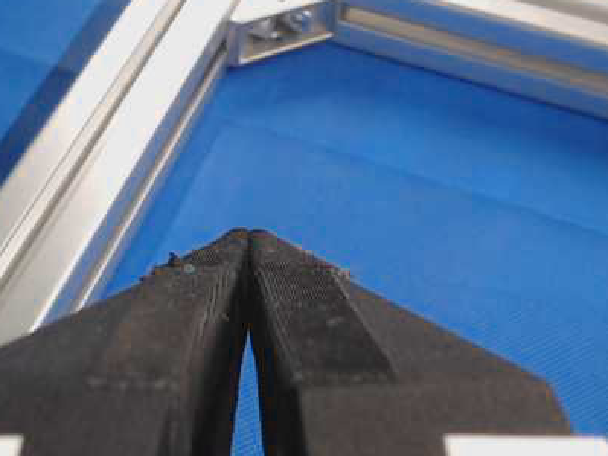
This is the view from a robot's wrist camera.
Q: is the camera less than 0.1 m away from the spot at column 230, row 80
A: no
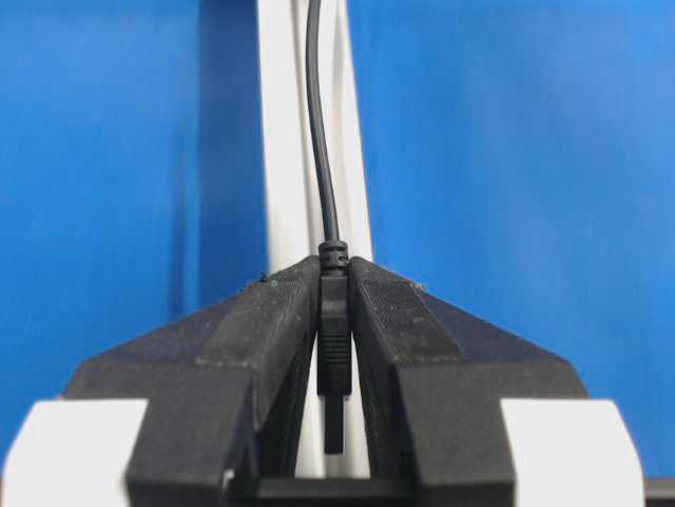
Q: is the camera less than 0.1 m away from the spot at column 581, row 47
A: no
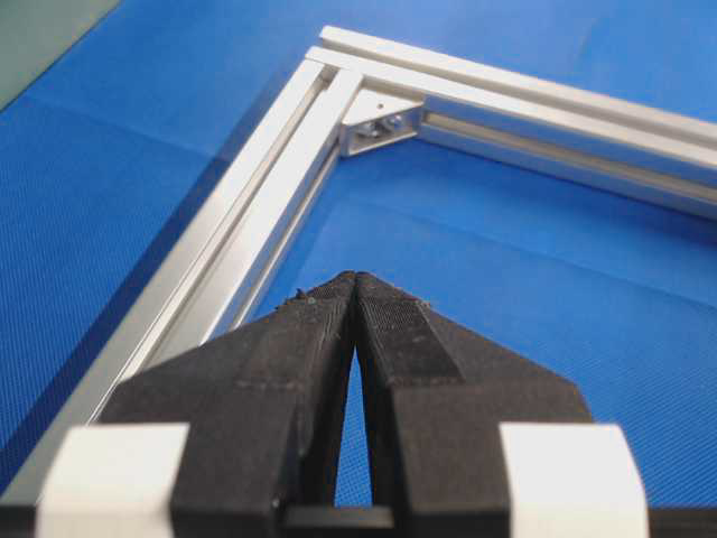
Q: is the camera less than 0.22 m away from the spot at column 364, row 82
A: no
